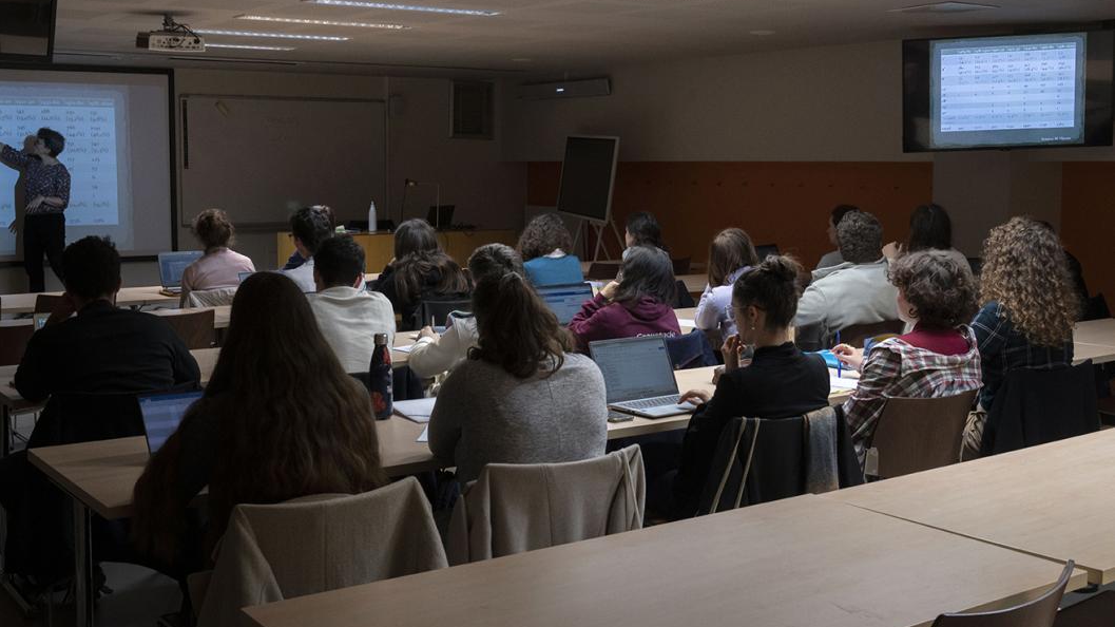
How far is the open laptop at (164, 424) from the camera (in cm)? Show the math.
Edges: (153, 395), (153, 453)
Physical size ~ 15.5 cm
Size in pixels = 453 - 395 = 58 px
Focal length ~ 1150 px
Depth = focal length * physical size / size in pixels = 1150 * 15.5 / 58 = 307.3 cm
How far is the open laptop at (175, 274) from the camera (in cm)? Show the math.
Edges: (157, 256), (201, 256)
Physical size ~ 29.4 cm
Size in pixels = 201 - 157 = 44 px
Depth = focal length * physical size / size in pixels = 1150 * 29.4 / 44 = 768.4 cm
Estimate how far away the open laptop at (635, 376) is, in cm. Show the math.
Edges: (591, 343), (694, 407)
Physical size ~ 41.6 cm
Size in pixels = sqrt((694 - 591)**2 + (407 - 343)**2) = 121 px
Depth = focal length * physical size / size in pixels = 1150 * 41.6 / 121 = 395.4 cm
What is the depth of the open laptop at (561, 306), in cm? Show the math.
Edges: (537, 294), (594, 294)
Physical size ~ 28.0 cm
Size in pixels = 594 - 537 = 57 px
Depth = focal length * physical size / size in pixels = 1150 * 28.0 / 57 = 564.9 cm
